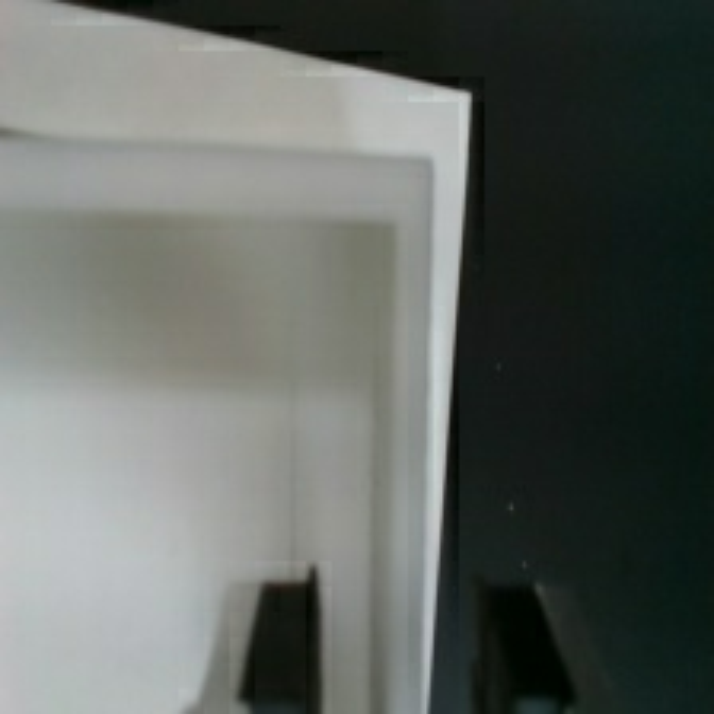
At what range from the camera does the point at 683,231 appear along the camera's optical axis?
183mm

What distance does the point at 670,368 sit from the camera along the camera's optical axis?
0.187 meters

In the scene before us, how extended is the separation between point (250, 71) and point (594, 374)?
0.133 m

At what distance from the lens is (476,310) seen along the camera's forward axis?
17.9 cm

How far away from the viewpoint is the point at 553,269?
181 mm

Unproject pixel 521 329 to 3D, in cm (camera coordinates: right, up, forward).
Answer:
(5.7, 0.4, 18.1)

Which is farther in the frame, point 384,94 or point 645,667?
point 645,667

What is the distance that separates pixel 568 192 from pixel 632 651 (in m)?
0.103

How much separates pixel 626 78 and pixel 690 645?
125 mm

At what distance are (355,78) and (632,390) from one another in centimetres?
12.2

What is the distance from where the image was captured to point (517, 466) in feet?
0.607

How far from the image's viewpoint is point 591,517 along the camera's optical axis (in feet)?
0.620

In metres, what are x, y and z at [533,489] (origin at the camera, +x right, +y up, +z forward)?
(0.063, -0.029, 0.186)

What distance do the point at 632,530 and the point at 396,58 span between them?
0.132m

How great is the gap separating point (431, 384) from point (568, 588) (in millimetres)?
91

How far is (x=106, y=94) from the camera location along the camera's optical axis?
138 mm

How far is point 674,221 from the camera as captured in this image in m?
0.183

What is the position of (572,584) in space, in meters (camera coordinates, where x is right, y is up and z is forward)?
(0.079, -0.050, 0.190)

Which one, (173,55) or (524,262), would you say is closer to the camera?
(173,55)

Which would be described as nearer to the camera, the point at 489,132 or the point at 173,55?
the point at 173,55

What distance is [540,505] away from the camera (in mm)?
187
